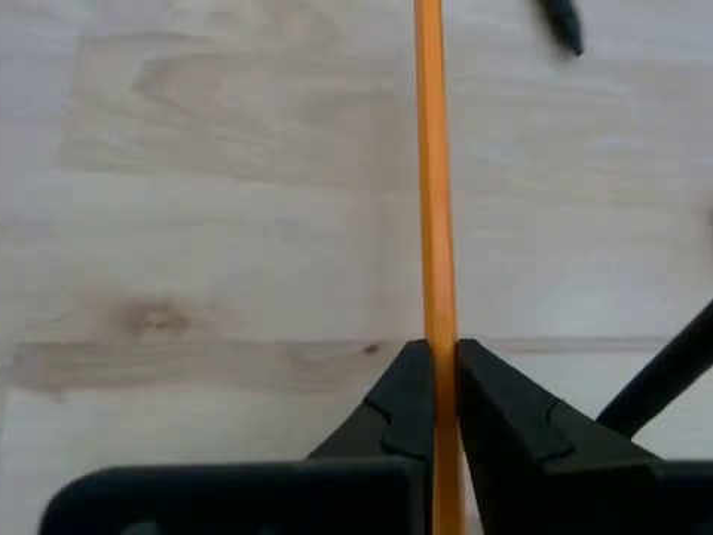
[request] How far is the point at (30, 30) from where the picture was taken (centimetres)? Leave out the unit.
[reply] 14.8
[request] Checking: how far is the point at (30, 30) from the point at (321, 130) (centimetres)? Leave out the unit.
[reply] 8.8
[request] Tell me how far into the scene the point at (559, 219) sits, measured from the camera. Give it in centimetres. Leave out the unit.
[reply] 15.5
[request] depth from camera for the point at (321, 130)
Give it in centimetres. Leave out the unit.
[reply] 15.2
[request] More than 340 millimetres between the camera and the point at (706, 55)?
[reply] No.
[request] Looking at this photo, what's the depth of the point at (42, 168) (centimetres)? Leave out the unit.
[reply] 13.6
